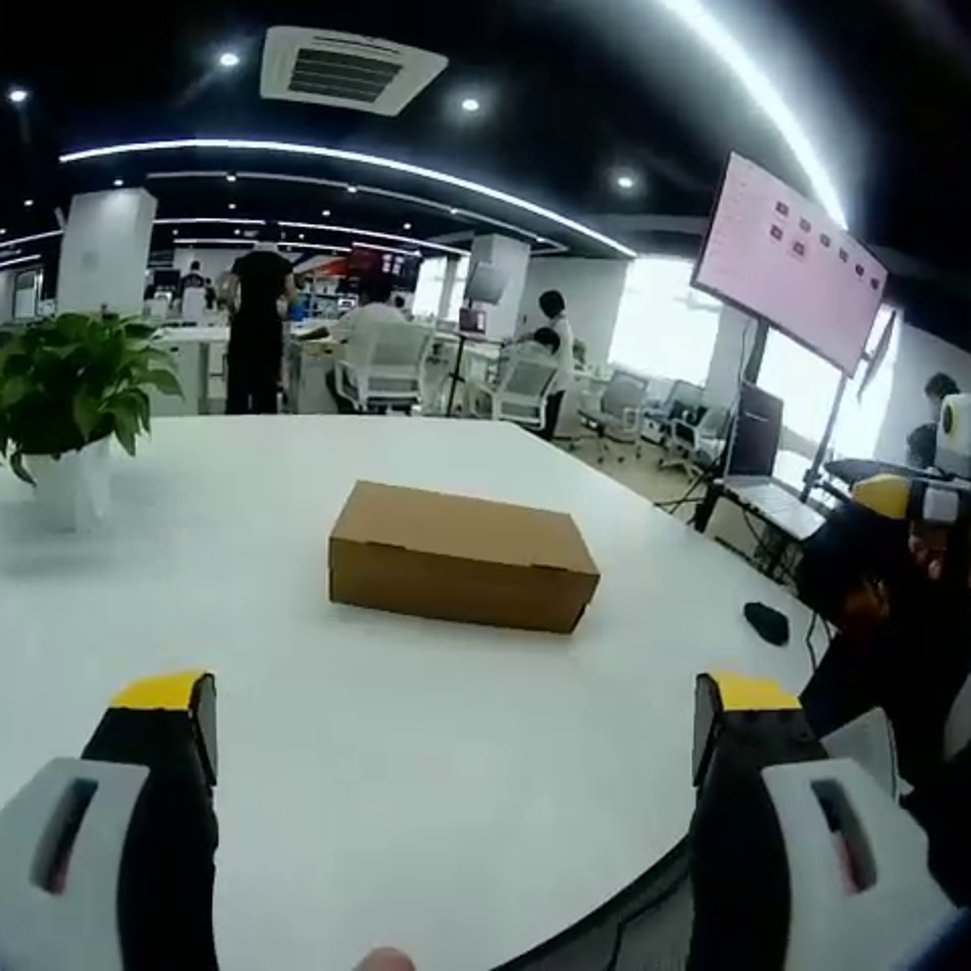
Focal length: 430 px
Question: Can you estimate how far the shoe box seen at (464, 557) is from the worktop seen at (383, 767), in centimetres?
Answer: 22.2

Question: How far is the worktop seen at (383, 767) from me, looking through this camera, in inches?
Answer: 11.3

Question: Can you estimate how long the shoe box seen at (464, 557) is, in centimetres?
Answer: 28.7

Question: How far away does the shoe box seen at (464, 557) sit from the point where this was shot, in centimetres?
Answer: 43.3

